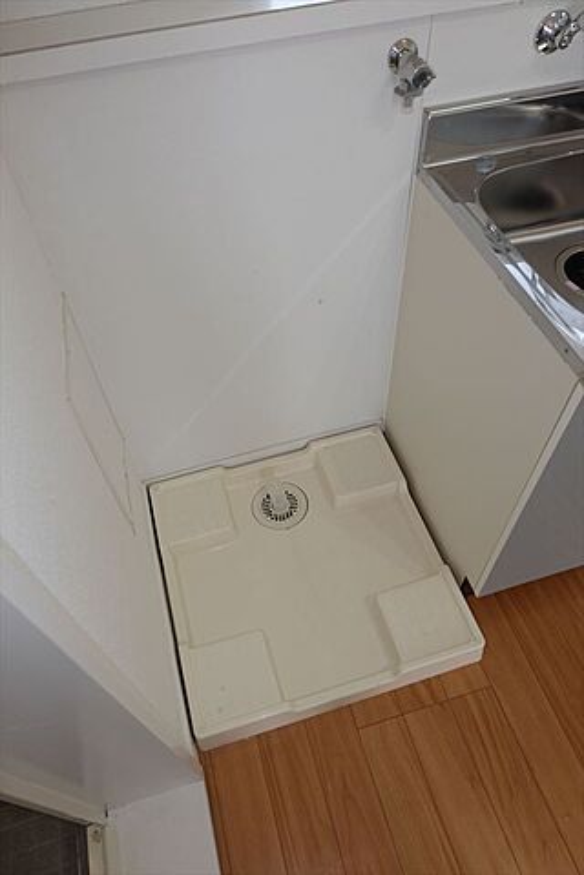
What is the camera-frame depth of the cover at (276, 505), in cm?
151.2
